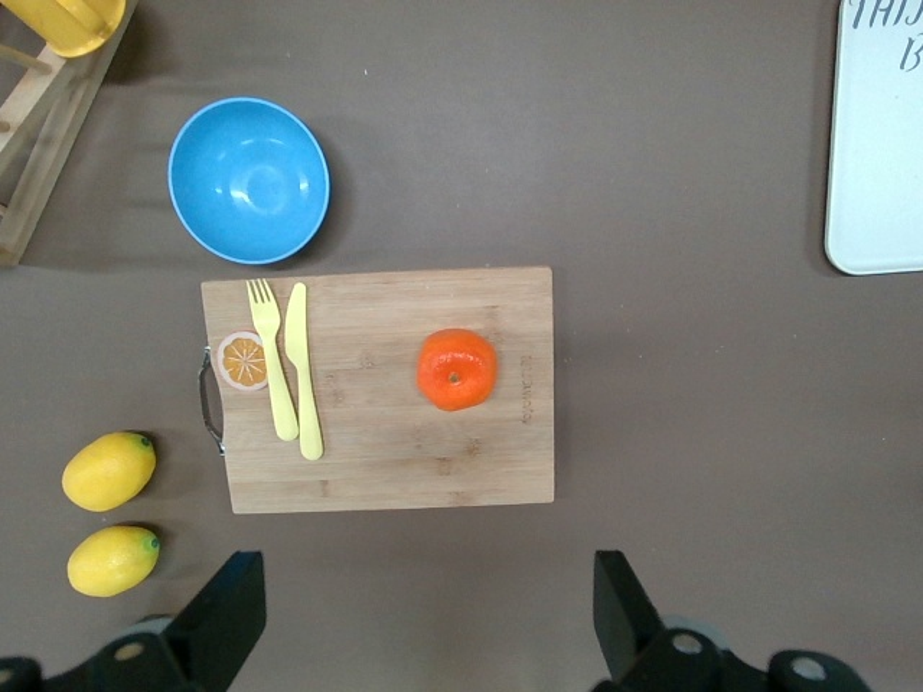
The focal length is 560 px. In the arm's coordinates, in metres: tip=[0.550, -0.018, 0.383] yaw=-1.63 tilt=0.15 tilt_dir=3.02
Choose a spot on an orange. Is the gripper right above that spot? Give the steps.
Orange: pixel (456, 364)
Spot straight below the gripper: (458, 331)
Gap right in the picture ~ -0.002 m
Gap up in the picture ~ -0.021 m
Picture right, in the arm's axes = (cos(yaw), sin(yaw)) = (cos(-1.63), sin(-1.63)) = (-0.059, -0.998)
Picture up, in the arm's axes = (-sin(yaw), cos(yaw)) = (0.998, -0.059)
Move = gap right * picture right + gap up * picture up = -0.002 * (-0.059, -0.998) + (-0.021) * (0.998, -0.059) = (-0.021, 0.003) m
Goal = tip + move = (0.550, -0.018) + (-0.021, 0.003) = (0.529, -0.015) m
Length of the move = sqrt((-0.021)**2 + 0.003**2) = 0.021 m
Lined up (within 0.02 m)? 0.021 >= 0.02, so no
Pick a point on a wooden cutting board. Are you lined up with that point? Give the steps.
Wooden cutting board: pixel (398, 453)
Spot straight below the gripper: (458, 331)
Gap right in the picture ~ -0.063 m
Gap up in the picture ~ -0.127 m
Picture right, in the arm's axes = (cos(yaw), sin(yaw)) = (cos(-1.63), sin(-1.63)) = (-0.059, -0.998)
Picture up, in the arm's axes = (-sin(yaw), cos(yaw)) = (0.998, -0.059)
Move = gap right * picture right + gap up * picture up = -0.063 * (-0.059, -0.998) + (-0.127) * (0.998, -0.059) = (-0.123, 0.070) m
Goal = tip + move = (0.550, -0.018) + (-0.123, 0.070) = (0.427, 0.052) m
Length of the move = sqrt((-0.123)**2 + 0.070**2) = 0.142 m
Lined up (within 0.02 m)? 0.142 >= 0.02, so no
